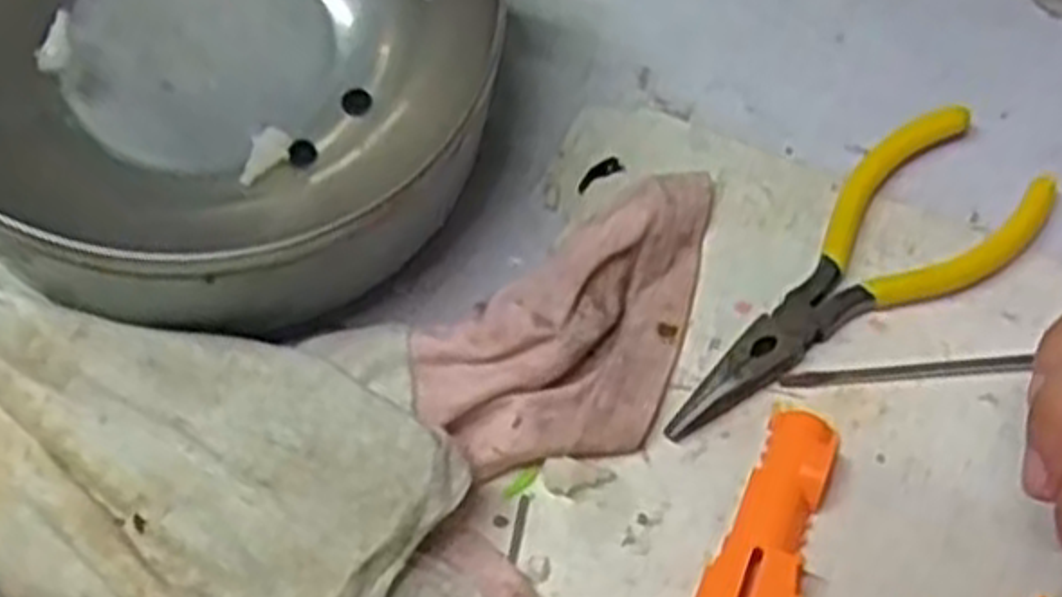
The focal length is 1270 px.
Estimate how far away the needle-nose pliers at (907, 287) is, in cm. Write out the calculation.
Edge pixels: (670, 420), (1045, 223)
True size across the line of sight ~ 11.3 cm
Size in pixels = sqrt((1045 - 670)**2 + (420 - 223)**2) = 424 px
Depth = focal length * true size / size in pixels = 1270 * 11.3 / 424 = 33.8 cm
